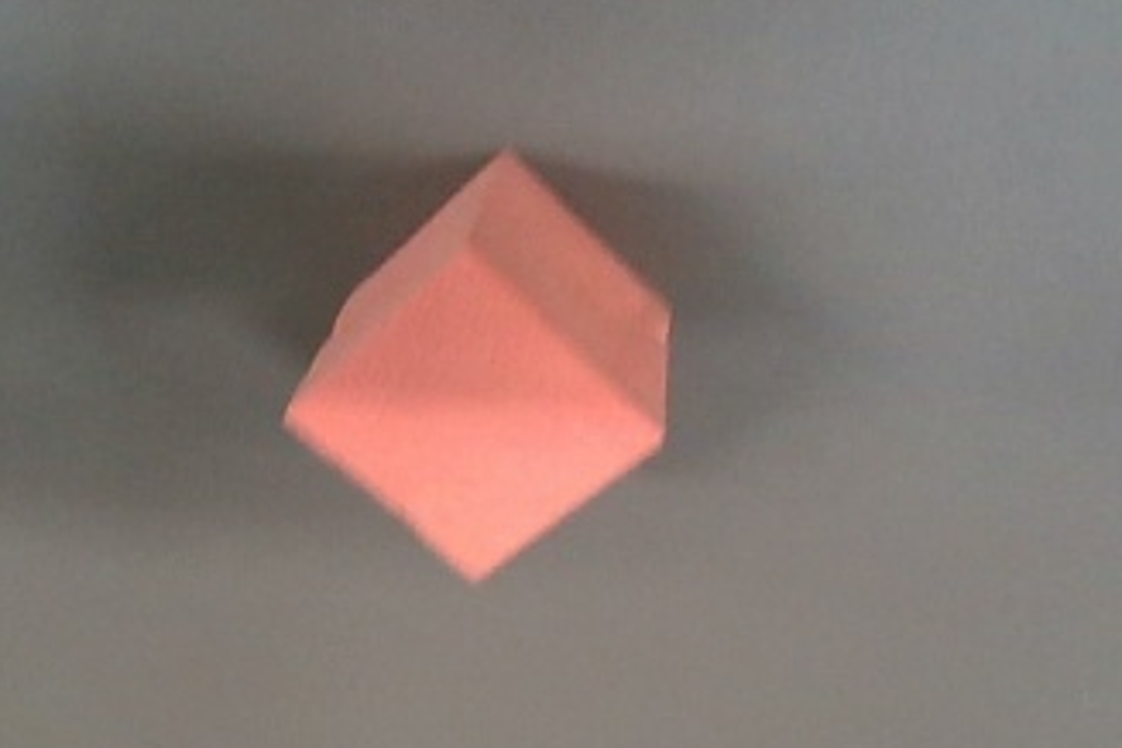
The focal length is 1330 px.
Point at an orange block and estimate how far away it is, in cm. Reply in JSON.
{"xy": [482, 365], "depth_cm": 27.9}
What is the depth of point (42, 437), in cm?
37.8
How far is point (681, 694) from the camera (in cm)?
40.1
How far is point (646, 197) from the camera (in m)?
0.322
